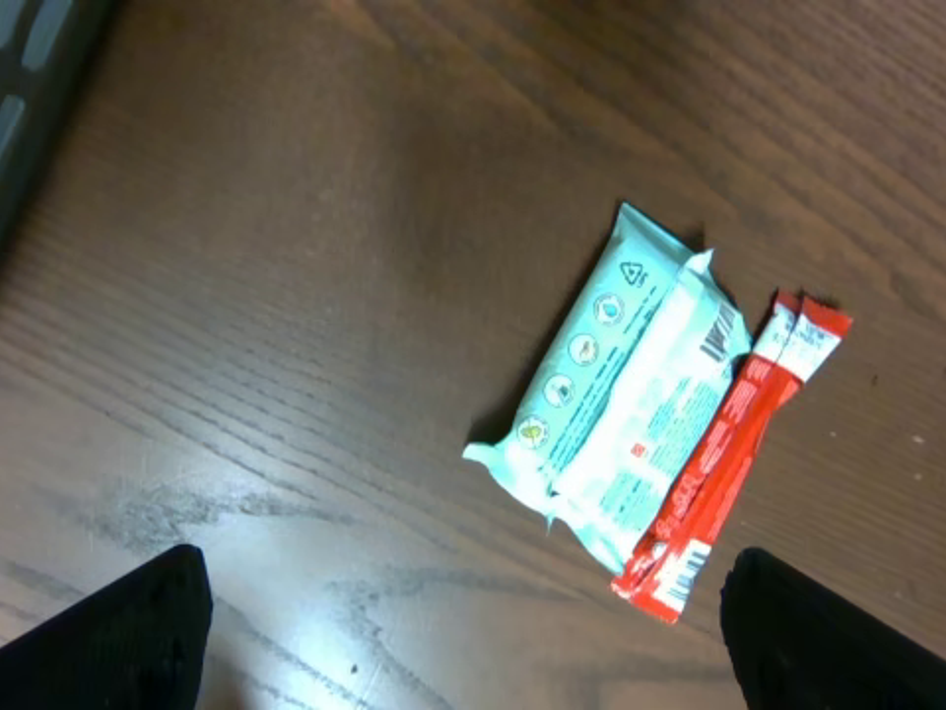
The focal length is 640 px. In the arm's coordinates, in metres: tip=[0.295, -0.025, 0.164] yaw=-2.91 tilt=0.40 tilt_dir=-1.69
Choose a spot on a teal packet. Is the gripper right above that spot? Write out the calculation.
Teal packet: pixel (635, 373)
Spot straight below the gripper: (397, 401)
Error right in the image ≈ 0.092 m
Error up in the image ≈ 0.014 m
Image right, in the arm's axes = (cos(yaw), sin(yaw)) = (cos(-2.91), sin(-2.91)) = (-0.973, -0.230)
Image up, in the arm's axes = (-sin(yaw), cos(yaw)) = (0.230, -0.973)
Move = error right × image right + error up × image up = 0.092 × (-0.973, -0.230) + 0.014 × (0.230, -0.973) = (-0.086, -0.035) m
Target = tip + move = (0.295, -0.025) + (-0.086, -0.035) = (0.209, -0.060) m
Length of the move = √((-0.086)² + (-0.035)²) = 0.093 m
Lined up (within 0.02 m)? 0.093 ≥ 0.02, so no
